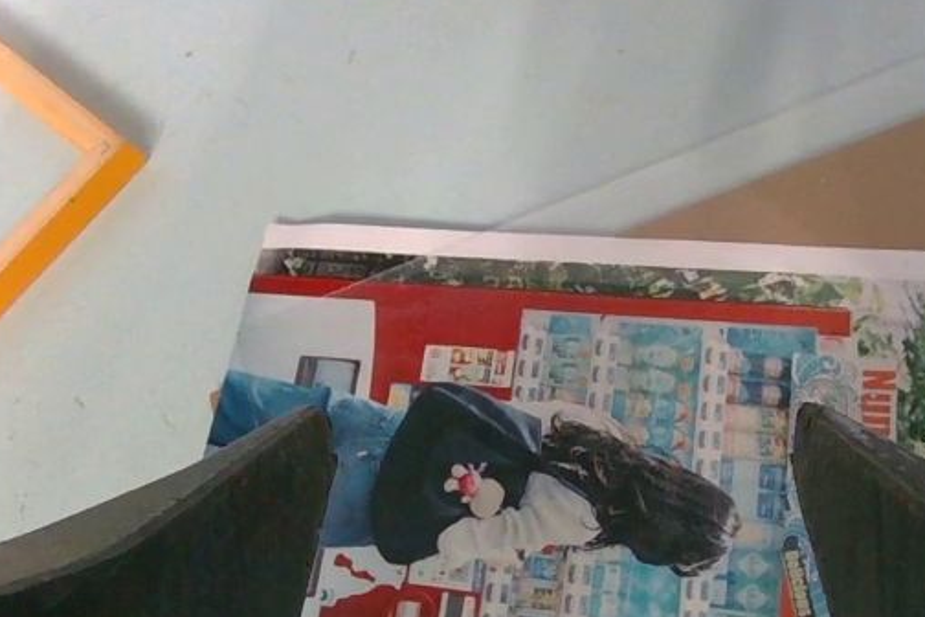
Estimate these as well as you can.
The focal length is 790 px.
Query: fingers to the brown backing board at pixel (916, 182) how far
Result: 285 millimeters.
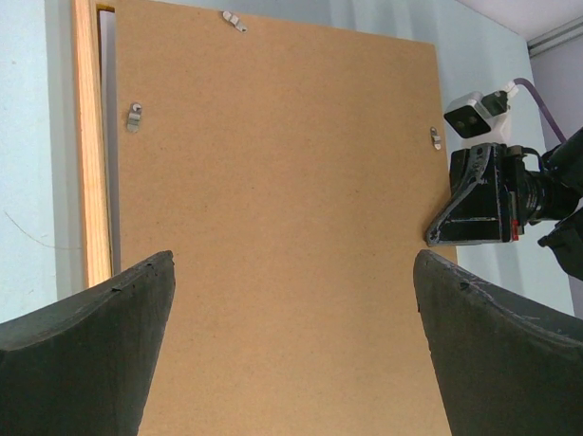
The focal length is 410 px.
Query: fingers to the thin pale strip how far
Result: 237 millimeters.
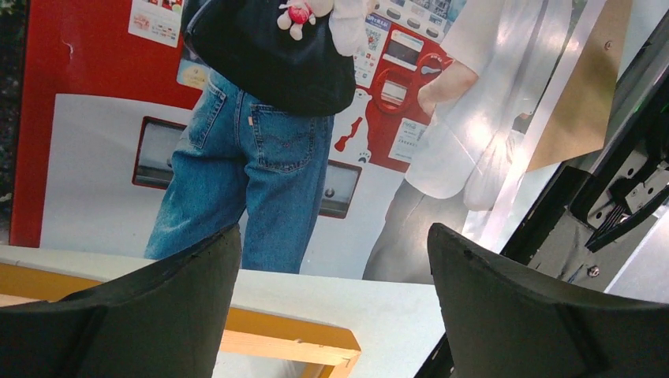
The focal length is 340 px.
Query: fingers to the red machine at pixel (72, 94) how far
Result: 118 millimeters.
